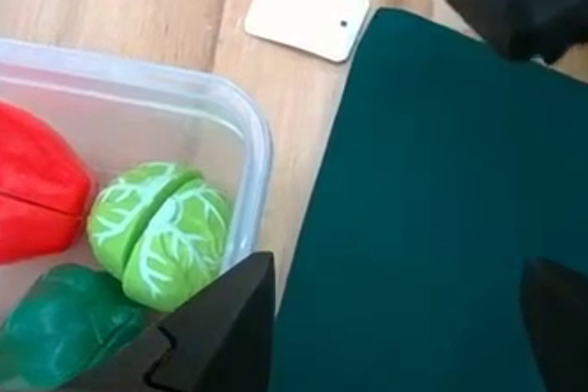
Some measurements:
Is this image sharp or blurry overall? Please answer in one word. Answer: Blurry
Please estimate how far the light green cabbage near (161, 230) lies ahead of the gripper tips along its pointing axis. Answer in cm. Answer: Close to 7.7 centimeters.
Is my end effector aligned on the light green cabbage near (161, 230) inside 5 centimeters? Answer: no
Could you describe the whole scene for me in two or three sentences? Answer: On the left, a clear plastic container holds a red toy piece, a dark green one and a light green one that looks like a cabbage. A dark teal mat covers much of the right side of the light wooden surface, and a pale tag-like item with small holes lies near the top. Black gripper parts reach in from the edges of the view.
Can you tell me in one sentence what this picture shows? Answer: A gripper is positioned over a wooden surface with a clear plastic container of toy vegetables beside a dark teal mat.
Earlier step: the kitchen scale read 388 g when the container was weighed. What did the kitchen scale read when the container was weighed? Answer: The kitchen scale read 388 g.
